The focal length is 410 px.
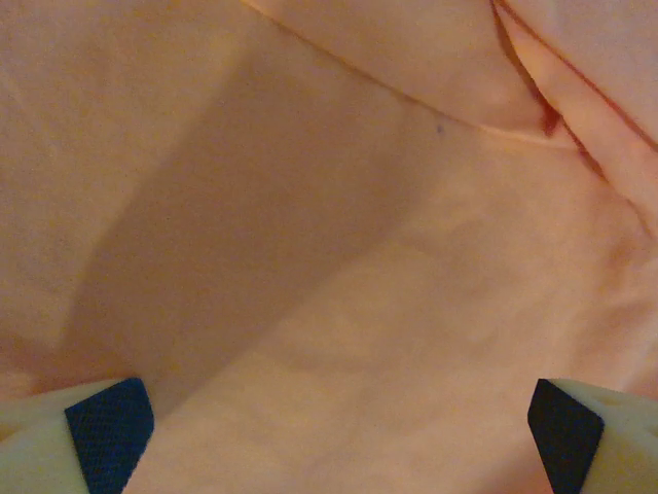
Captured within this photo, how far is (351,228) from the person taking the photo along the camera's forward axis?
0.114 m

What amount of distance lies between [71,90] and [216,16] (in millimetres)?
36

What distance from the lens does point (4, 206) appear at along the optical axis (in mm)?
78

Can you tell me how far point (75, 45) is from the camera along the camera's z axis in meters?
0.081

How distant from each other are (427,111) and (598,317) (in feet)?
0.404

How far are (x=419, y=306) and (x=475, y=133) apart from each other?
0.194ft

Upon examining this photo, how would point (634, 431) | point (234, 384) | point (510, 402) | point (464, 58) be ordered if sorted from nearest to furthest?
point (634, 431) → point (234, 384) → point (464, 58) → point (510, 402)

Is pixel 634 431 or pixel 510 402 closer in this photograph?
pixel 634 431

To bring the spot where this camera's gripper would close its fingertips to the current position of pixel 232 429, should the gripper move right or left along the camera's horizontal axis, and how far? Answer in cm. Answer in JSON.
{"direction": "left", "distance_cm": 2.6}

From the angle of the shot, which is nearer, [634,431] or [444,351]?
[634,431]

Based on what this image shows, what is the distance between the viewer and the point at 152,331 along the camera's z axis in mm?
93

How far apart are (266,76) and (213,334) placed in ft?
0.213

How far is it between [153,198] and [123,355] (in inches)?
1.42

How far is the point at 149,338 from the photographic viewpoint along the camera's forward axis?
9.2 cm

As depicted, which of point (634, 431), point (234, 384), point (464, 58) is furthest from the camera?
point (464, 58)

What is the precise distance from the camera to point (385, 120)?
11.5 centimetres

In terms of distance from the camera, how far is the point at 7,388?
0.081 m

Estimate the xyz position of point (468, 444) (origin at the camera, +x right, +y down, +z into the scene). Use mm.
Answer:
(50, 70, 143)

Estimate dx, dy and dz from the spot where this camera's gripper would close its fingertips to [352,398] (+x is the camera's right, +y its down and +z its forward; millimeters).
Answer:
(6, 15, 24)

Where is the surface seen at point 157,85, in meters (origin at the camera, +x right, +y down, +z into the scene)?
(-0.038, -0.035, 0.088)

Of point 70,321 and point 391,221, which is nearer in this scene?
point 70,321

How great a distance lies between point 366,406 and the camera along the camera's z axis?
122 millimetres

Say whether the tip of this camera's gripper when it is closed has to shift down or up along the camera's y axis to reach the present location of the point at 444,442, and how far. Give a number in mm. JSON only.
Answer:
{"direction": "down", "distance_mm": 37}

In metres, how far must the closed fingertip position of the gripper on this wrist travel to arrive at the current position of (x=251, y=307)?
0.026

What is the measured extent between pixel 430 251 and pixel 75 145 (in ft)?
0.321

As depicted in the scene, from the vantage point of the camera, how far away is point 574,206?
158 millimetres

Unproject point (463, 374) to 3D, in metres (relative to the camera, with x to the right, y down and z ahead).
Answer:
(0.046, 0.044, 0.139)
